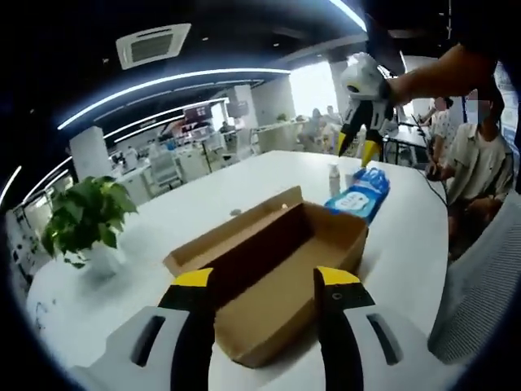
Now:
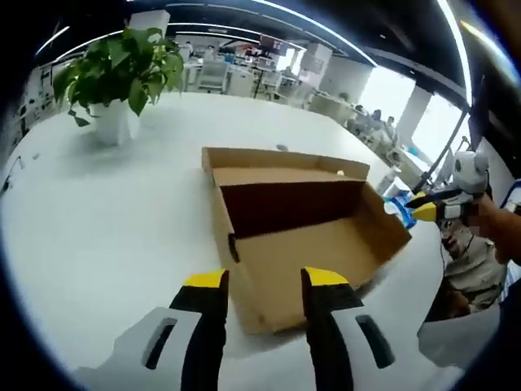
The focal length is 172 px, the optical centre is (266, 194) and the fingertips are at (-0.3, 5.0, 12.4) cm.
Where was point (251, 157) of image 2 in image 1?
[208, 239]
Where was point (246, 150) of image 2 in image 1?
[202, 236]
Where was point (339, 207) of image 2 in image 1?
[297, 233]
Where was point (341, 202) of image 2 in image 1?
[296, 229]
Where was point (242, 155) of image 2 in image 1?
[201, 242]
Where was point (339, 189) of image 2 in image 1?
[285, 222]
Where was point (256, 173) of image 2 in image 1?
[218, 249]
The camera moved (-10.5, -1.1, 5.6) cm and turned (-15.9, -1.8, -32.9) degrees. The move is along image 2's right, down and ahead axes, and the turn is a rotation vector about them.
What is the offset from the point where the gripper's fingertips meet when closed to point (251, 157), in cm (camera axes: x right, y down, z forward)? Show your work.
In image 1: (208, 239)
Lens distortion: too large to triangulate
Depth ≈ 35.4 cm
Right of the camera = (x - centre x) × depth / focal length = (251 - 266) × 35.4 / 172 = -3.1 cm
Down from the camera = (y - centre y) × depth / focal length = (157 - 194) × 35.4 / 172 = -7.6 cm
From the fingertips = (right, down, depth) - fingertips = (-3.1, -7.6, 35.4) - (-0.3, 5.0, 12.4) = (-2.8, -12.6, 23.0) cm
If I closed now, would that point be between the fingertips? no
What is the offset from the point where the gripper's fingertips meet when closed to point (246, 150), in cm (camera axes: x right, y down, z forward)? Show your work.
In image 1: (202, 236)
Lens distortion: too large to triangulate
Depth ≈ 34.4 cm
Right of the camera ≈ -4.2 cm
Down from the camera ≈ -9.0 cm
From the fingertips = (right, down, depth) - fingertips = (-4.2, -9.0, 34.4) - (-0.3, 5.0, 12.4) = (-3.9, -14.0, 22.0) cm
If I closed now, would that point be between the fingertips? no
